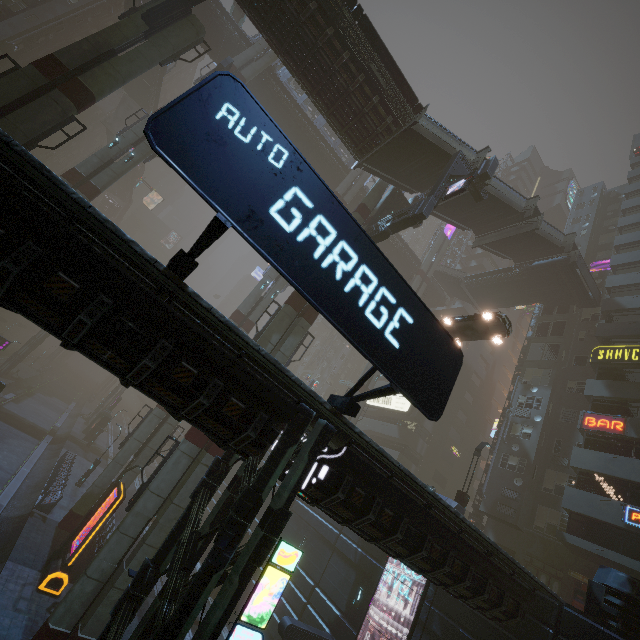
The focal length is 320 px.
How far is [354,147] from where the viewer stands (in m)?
20.0

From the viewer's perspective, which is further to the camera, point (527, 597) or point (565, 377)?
point (565, 377)

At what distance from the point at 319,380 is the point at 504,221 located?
46.2 metres

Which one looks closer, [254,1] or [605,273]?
[254,1]

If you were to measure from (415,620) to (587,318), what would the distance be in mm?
32788

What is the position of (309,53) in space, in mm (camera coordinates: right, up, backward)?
(-557, 14145, -16984)

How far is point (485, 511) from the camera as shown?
86.3ft

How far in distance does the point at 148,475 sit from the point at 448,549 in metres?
47.0

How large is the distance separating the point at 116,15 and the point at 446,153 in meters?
59.5

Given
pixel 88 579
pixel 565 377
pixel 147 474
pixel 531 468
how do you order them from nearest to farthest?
pixel 88 579 → pixel 531 468 → pixel 565 377 → pixel 147 474

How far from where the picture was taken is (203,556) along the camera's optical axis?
29844mm

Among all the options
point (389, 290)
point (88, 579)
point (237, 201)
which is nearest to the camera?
point (237, 201)

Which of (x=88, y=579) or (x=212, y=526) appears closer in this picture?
(x=212, y=526)

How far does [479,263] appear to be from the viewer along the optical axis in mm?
50125

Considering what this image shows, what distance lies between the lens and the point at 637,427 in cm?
2200

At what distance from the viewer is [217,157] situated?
4980 mm

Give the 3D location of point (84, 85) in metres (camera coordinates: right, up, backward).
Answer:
(-10.86, 10.81, -14.76)

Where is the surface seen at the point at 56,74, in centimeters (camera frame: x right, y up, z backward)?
(-1170, 1090, -1421)

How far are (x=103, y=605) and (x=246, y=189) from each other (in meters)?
18.0

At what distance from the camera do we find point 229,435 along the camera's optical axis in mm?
7352

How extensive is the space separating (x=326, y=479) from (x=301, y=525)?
64.2ft

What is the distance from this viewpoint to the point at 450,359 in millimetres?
7711

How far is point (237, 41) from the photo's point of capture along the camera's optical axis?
33000mm
